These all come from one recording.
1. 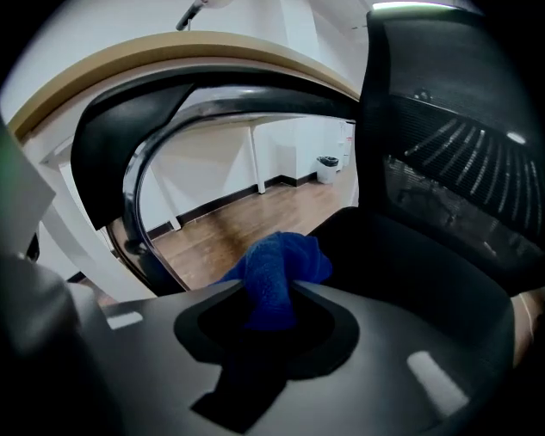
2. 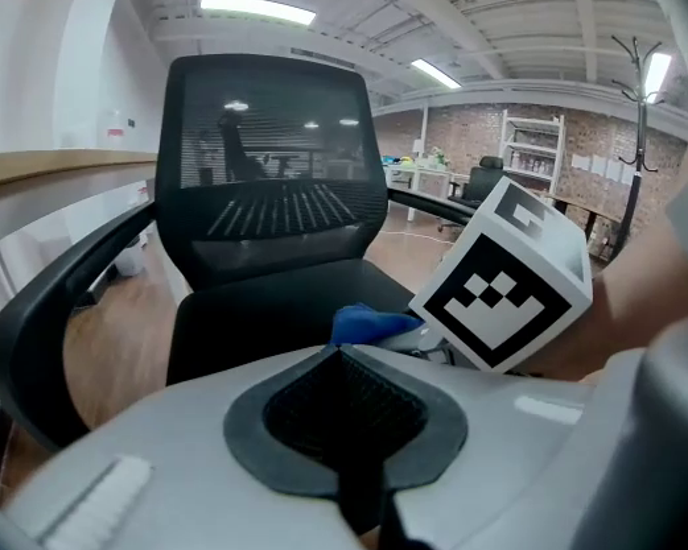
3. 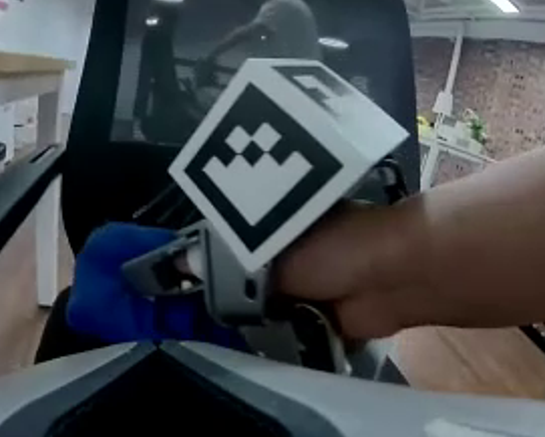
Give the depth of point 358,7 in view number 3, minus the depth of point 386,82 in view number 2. -112.4 inches
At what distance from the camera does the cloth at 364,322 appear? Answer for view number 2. Roughly 8.6 inches
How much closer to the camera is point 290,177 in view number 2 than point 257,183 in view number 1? 39.2 inches
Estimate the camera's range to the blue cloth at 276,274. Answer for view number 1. Roughly 3.6 inches
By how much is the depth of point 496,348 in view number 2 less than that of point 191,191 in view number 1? 36.2 inches
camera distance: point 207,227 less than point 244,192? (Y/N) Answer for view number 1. Y
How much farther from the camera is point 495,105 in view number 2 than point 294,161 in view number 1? 52.1 inches
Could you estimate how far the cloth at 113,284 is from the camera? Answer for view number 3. Roughly 8.3 inches
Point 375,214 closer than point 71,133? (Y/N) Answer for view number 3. Y
